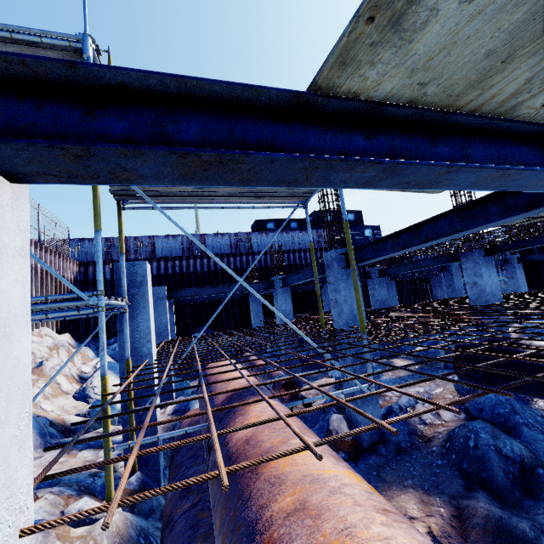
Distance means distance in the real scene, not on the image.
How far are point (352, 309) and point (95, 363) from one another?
1237 cm

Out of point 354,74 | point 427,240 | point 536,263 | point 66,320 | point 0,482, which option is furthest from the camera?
point 536,263

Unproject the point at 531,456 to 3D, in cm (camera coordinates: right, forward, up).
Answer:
(453, 475, -321)

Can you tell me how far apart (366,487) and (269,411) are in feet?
4.79

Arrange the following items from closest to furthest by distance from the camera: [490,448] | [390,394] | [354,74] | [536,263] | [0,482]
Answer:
[0,482]
[354,74]
[490,448]
[390,394]
[536,263]

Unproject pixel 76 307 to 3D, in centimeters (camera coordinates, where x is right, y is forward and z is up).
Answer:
(-335, 466, -60)

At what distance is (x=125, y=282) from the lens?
5.13 meters

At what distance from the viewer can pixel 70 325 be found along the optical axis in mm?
15969

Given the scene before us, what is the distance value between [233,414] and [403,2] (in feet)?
12.3

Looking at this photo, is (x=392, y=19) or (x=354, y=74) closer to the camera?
(x=392, y=19)

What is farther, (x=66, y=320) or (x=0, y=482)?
(x=66, y=320)

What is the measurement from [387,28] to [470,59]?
0.55 meters

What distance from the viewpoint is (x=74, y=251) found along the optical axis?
18.3 meters

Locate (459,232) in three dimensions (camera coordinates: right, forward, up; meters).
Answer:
(2.70, 3.91, 0.57)

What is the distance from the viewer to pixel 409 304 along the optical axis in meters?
13.0

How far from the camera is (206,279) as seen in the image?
66.5 ft

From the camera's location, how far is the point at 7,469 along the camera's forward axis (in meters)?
1.07

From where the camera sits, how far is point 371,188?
6.04ft

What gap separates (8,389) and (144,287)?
4.66m

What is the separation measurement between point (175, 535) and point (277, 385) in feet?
18.9

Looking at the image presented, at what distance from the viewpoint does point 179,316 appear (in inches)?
763

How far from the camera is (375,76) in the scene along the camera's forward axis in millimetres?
1375

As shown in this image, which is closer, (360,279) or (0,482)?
(0,482)
